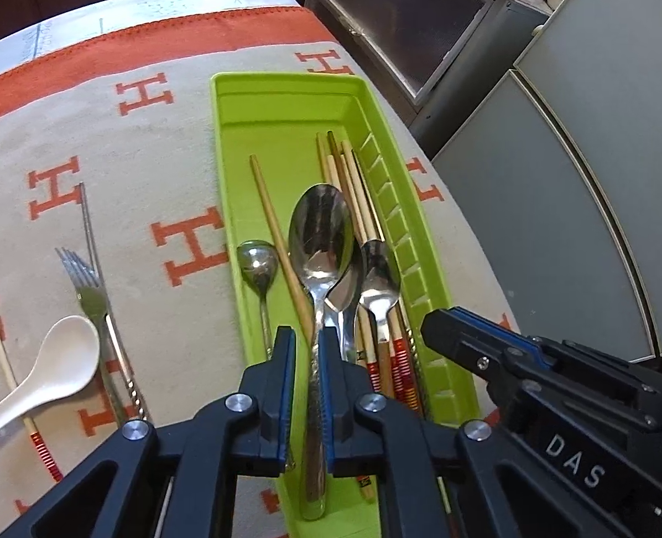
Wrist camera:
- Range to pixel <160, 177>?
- 20.9cm.
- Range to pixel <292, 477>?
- 17.2cm.
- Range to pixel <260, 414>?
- 8.0cm.
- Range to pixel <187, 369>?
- 17.9cm.
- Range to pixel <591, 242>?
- 43.8cm.
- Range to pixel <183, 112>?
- 23.1cm.
